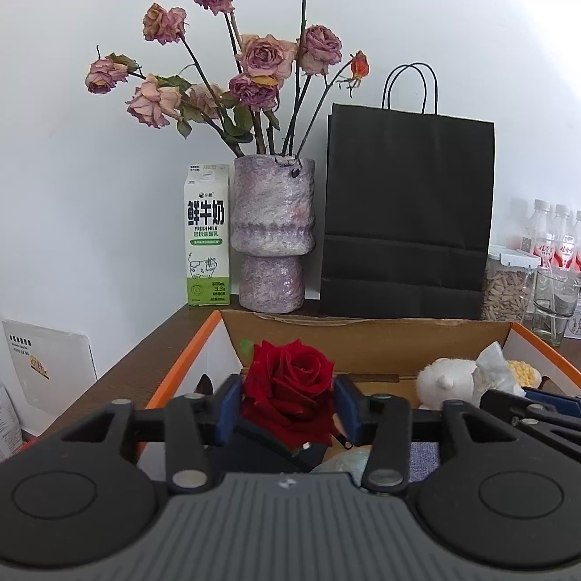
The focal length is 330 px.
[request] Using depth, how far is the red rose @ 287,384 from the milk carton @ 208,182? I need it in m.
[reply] 0.431 m.
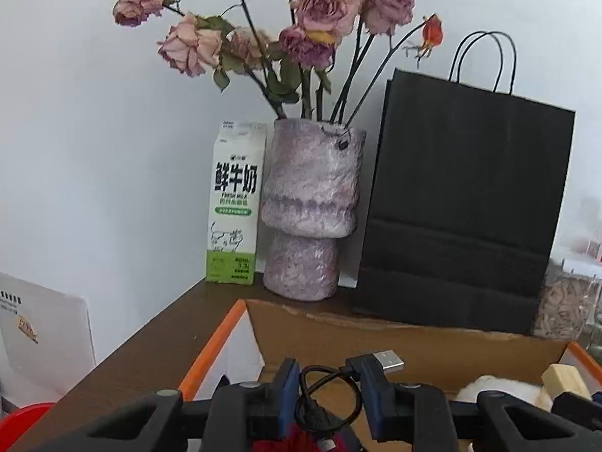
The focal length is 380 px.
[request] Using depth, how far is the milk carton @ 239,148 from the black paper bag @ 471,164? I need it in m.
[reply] 0.305 m.
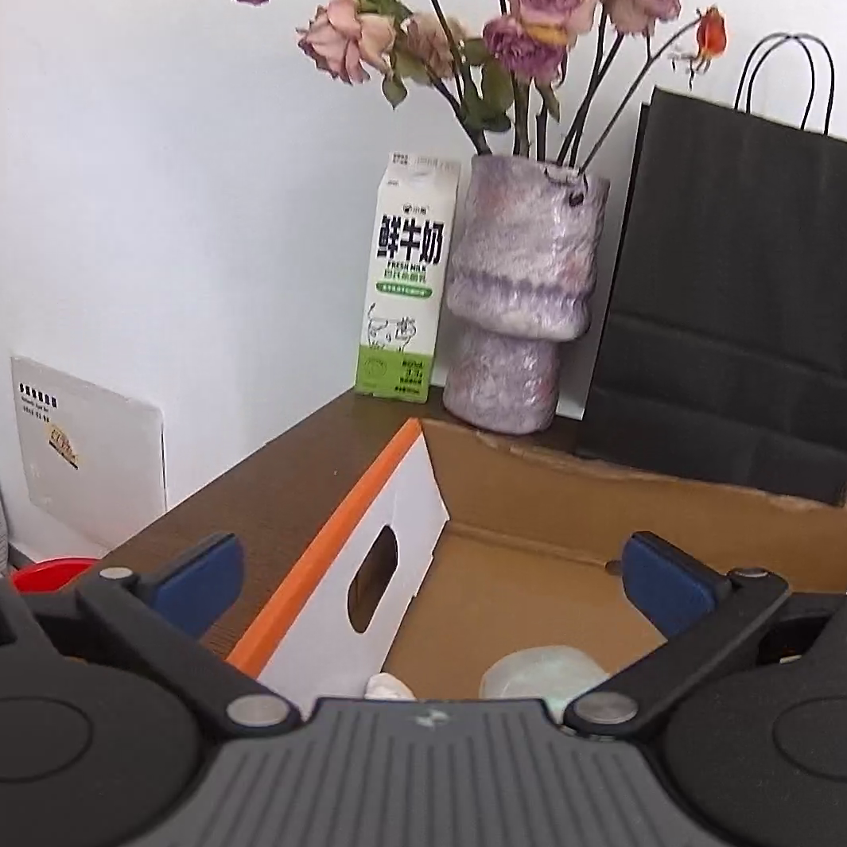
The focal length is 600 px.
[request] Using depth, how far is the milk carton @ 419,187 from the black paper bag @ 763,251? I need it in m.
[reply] 0.305 m.
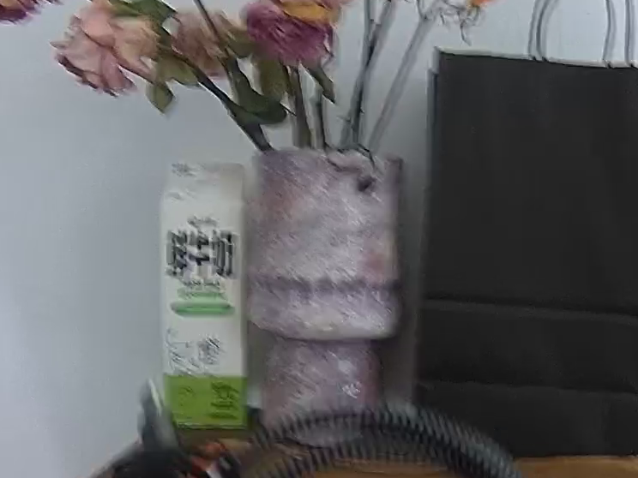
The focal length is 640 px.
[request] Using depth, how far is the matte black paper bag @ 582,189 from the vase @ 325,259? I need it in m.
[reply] 0.205 m.
